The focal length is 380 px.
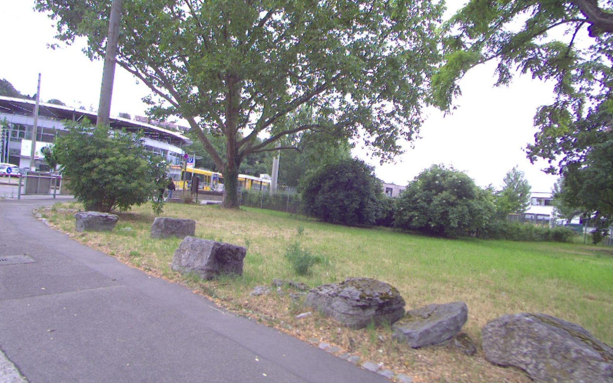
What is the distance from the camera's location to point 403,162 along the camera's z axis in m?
22.7

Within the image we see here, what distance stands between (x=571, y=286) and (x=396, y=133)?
554 inches

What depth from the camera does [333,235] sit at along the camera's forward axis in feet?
47.1

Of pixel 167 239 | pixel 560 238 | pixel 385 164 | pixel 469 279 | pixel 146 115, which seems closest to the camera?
pixel 469 279

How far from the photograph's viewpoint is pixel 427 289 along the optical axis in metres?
6.60

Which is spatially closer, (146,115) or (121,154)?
(121,154)

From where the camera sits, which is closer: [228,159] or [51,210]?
[51,210]

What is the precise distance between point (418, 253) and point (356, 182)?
37.5 feet

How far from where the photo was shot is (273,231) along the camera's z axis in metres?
13.1

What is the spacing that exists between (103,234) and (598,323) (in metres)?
9.06

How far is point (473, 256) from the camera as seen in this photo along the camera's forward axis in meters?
12.5

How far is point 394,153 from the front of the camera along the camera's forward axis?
2246 cm

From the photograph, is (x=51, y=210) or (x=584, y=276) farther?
(x=51, y=210)

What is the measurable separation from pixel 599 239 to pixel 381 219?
18.0m

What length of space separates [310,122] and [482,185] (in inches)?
494

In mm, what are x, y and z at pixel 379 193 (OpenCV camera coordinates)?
(4550, 123, 23824)

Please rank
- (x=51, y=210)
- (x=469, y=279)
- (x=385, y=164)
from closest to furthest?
(x=469, y=279) < (x=51, y=210) < (x=385, y=164)

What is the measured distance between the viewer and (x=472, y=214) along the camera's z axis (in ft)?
65.0

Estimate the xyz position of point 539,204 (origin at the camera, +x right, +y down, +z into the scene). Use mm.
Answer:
(42787, 2273, 69671)

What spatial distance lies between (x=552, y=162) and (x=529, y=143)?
3.19 meters

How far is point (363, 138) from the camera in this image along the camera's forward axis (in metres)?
21.9

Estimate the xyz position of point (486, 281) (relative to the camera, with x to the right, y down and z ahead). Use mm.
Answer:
(3765, 1797, 7894)

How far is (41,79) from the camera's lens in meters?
49.2
